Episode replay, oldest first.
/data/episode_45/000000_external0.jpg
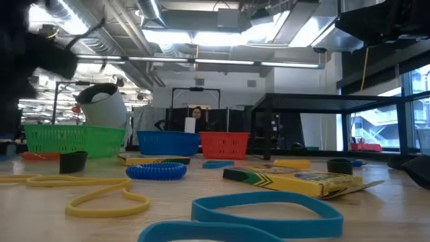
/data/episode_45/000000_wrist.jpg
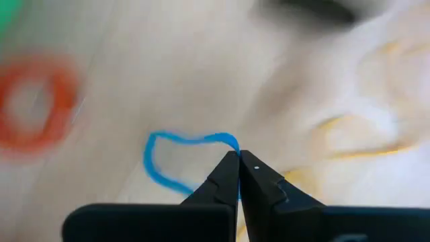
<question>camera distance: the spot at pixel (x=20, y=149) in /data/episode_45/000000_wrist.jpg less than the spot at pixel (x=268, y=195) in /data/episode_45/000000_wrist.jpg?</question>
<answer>No</answer>
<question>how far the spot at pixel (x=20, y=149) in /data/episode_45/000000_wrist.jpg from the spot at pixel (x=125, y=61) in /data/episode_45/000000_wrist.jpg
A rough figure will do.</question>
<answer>About 81 mm</answer>
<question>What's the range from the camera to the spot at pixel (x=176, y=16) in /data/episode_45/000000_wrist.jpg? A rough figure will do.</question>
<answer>About 125 mm</answer>
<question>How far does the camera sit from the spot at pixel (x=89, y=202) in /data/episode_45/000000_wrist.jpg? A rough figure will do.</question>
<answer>About 139 mm</answer>
